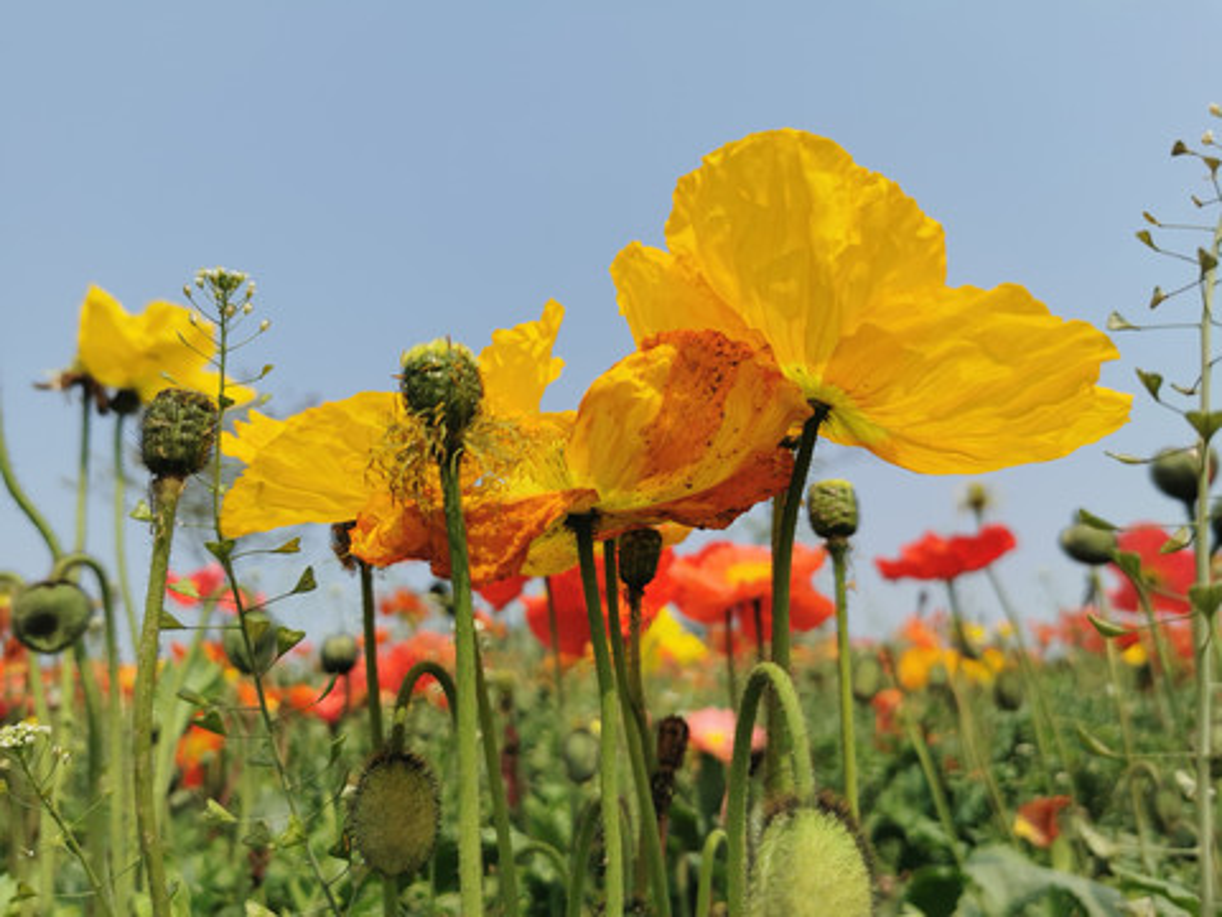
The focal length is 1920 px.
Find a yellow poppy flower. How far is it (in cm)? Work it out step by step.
Location: (866, 314)
Edge pixels: (678, 207), (1101, 436)
Size in pixels = sqrt((1101 - 678)^2 + (436 - 207)^2) = 481 px
True size ≈ 8.2 cm
Depth = focal length * true size / size in pixels = 1920 * 8.2 / 481 = 32.7 cm
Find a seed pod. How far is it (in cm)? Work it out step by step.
Location: (395, 813)
Edge pixels: (393, 874), (398, 752)
Size in pixels = sqrt((398 - 393)^2 + (874 - 752)^2) = 122 px
True size ≈ 2.2 cm
Depth = focal length * true size / size in pixels = 1920 * 2.2 / 122 = 34.6 cm
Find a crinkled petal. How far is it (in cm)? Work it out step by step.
Location: (686, 431)
Edge pixels: (571, 472), (798, 390)
Size in pixels = sqrt((798 - 571)^2 + (472 - 390)^2) = 241 px
True size ≈ 4.2 cm
Depth = focal length * true size / size in pixels = 1920 * 4.2 / 241 = 33.5 cm
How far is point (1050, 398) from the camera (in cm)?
33.2
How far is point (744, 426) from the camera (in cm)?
32.7
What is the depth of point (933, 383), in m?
0.329
